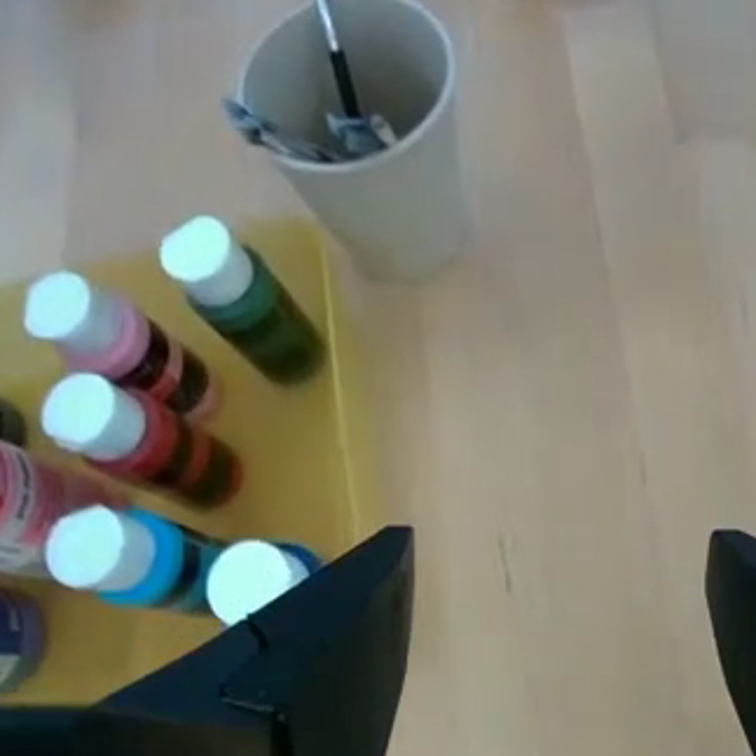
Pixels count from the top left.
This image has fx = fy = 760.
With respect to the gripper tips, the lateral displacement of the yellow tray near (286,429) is eleven centimetres to the left.
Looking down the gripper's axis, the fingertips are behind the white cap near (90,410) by fifteen centimetres.
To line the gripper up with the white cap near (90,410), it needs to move fifteen centimetres to the left.
